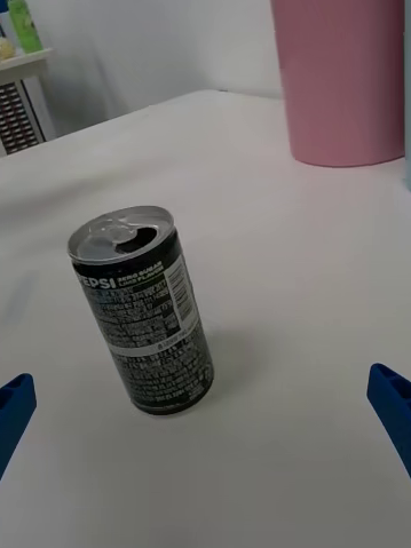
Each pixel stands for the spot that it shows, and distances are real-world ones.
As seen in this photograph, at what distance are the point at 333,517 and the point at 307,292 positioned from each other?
0.153 meters

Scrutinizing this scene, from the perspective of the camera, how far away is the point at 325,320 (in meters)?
0.283

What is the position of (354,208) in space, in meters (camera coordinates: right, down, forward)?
(0.130, -0.057, 0.393)

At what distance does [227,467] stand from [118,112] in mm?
1414

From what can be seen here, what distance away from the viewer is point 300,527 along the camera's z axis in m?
0.185

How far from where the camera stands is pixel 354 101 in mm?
426

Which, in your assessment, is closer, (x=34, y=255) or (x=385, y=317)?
(x=385, y=317)

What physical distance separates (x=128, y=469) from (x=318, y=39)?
0.390 metres

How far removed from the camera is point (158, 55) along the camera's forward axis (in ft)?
3.426

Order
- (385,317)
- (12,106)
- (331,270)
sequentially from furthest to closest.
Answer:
(12,106) > (331,270) > (385,317)

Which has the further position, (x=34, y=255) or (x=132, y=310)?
(x=34, y=255)

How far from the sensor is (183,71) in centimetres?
98.6

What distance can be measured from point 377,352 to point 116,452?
0.150m

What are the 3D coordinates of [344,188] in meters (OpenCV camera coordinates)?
(0.133, -0.083, 0.432)

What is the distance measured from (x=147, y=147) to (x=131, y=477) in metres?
0.547

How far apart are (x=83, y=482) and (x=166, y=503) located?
0.150 feet

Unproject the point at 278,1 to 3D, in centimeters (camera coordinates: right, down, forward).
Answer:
(7.1, -26.3, 42.1)

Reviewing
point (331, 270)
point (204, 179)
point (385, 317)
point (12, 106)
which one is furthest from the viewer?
point (12, 106)

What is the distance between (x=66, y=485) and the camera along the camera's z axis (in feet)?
0.731

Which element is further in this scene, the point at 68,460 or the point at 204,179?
the point at 204,179

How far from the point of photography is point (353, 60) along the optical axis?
1.326 ft

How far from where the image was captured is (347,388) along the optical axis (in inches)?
9.34

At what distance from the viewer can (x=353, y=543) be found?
17.7 cm
